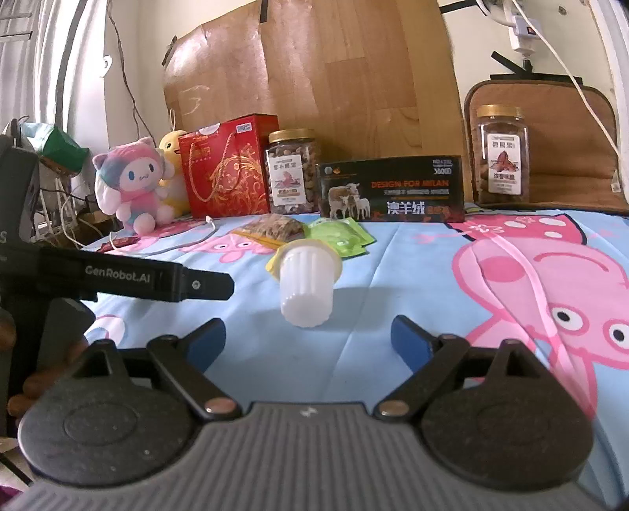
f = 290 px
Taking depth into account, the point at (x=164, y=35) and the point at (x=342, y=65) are 0.592 m apart.
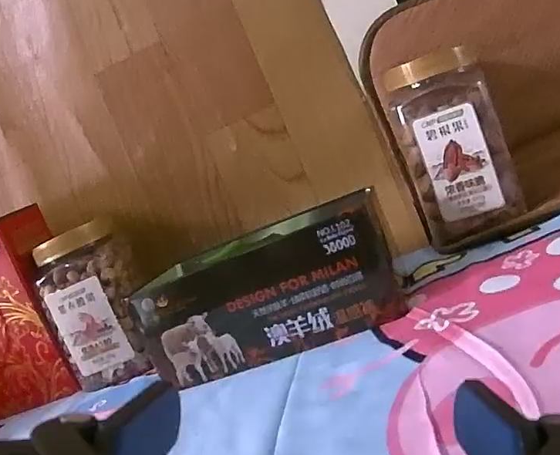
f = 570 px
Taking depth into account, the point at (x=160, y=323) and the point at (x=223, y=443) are 0.133 m apart.
